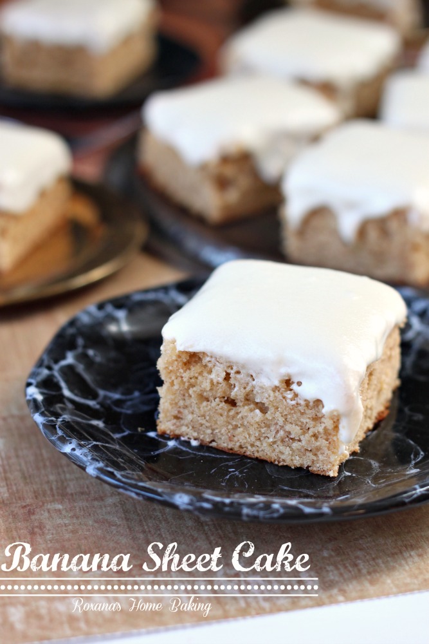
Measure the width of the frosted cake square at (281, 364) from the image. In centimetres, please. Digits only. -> 6.3
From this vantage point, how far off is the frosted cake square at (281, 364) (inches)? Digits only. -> 15.1
